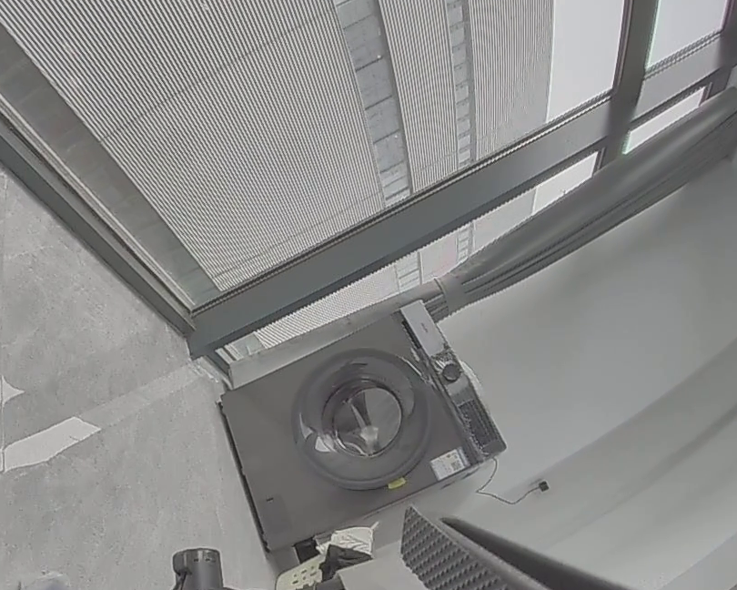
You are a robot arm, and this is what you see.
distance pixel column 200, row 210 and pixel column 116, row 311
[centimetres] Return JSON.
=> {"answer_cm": 41.3}
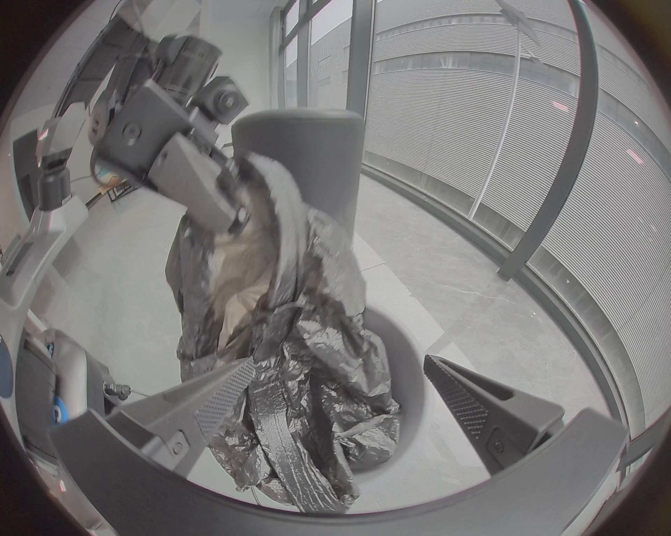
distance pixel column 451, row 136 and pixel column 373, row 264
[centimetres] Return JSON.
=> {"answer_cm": 83.2}
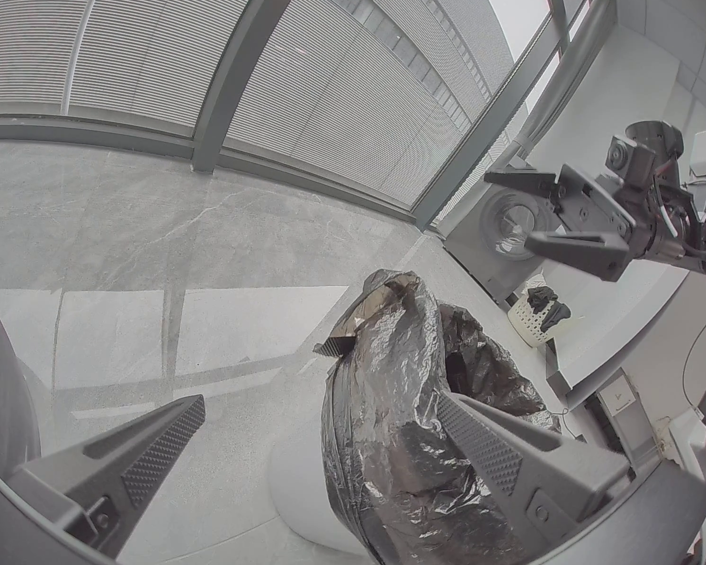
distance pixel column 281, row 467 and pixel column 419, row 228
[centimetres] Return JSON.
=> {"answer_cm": 169.1}
